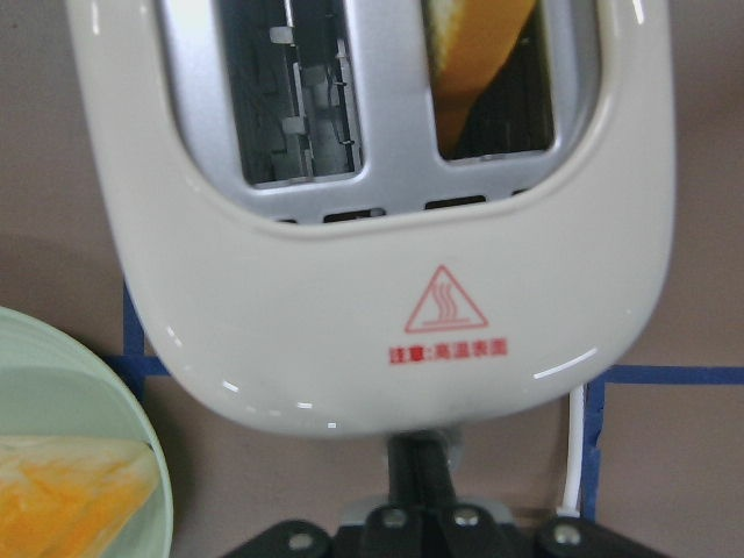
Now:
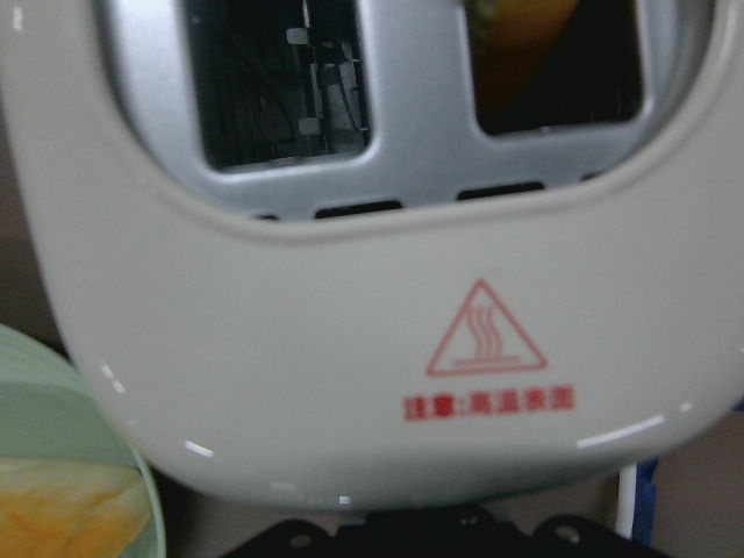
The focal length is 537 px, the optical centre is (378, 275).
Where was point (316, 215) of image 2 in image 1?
[324, 219]
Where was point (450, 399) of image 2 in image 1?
[421, 349]
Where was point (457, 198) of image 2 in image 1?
[425, 207]
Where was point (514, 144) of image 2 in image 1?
[465, 169]
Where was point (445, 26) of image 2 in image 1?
[416, 84]
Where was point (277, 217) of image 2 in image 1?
[296, 221]
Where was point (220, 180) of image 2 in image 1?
[254, 194]
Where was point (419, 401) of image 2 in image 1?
[399, 351]
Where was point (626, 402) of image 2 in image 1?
[543, 350]
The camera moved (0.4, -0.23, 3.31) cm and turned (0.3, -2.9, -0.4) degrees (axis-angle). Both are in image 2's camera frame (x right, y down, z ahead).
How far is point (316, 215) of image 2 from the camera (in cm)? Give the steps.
Same point in image 1: (324, 219)
Lens distortion: small
With the camera's turn undone = (324, 219) rotated by (-0.3, 2.9, 0.4) degrees = (352, 222)
Disparity in x = 352 - 316 = 36 px
Pixels from centre = 352 - 378 = -26 px
Depth = (focal length · move right - pixels from centre · move ahead) / disparity = (537 · 0.4 - (-26) · 3.31) / 36 = (214.8 - (-86.06)) / 36 = 300.86 / 36 = 8.4 cm
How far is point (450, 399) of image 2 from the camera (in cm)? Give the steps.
Same point in image 1: (421, 349)
Lens distortion: small
With the camera's turn undone = (421, 349) rotated by (-0.3, 2.9, 0.4) degrees = (448, 353)
Disparity in y = 353 - 399 = -46 px
Pixels from centre = 353 - 275 = 78 px
Depth = (focal length · move down - pixels from centre · move ahead) / disparity = (537 · (-0.23) - 78 · 3.31) / (-46) = (-123.51 - 258.18) / (-46) = -381.69 / (-46) = 8.3 cm
